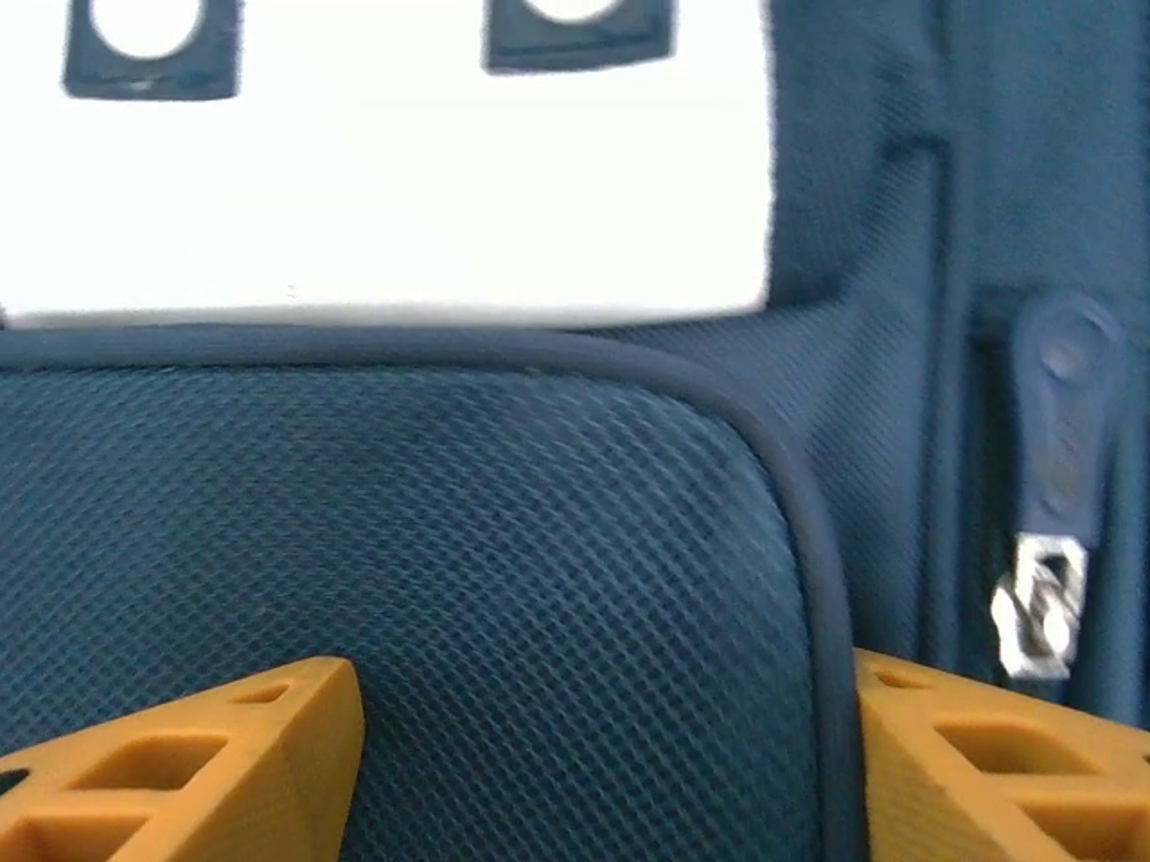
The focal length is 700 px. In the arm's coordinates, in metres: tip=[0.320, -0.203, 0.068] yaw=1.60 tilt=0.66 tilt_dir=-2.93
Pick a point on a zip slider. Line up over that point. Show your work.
Zip slider: pixel (1068, 345)
Spot straight below the gripper: (573, 681)
Gap right in the picture ~ 0.069 m
Gap up in the picture ~ 0.046 m
Picture right, in the arm's axes = (cos(yaw), sin(yaw)) = (cos(1.60), sin(1.60)) = (-0.029, 1.000)
Picture up, in the arm's axes = (-sin(yaw), cos(yaw)) = (-1.000, -0.029)
Move = gap right * picture right + gap up * picture up = 0.069 * (-0.029, 1.000) + 0.046 * (-1.000, -0.029) = (-0.048, 0.068) m
New position = tip + move = (0.320, -0.203) + (-0.048, 0.068) = (0.272, -0.135) m
Distance to move = sqrt((-0.048)**2 + 0.068**2) = 0.083 m
Already lined up (within 0.02 m)? 0.083 >= 0.02, so no
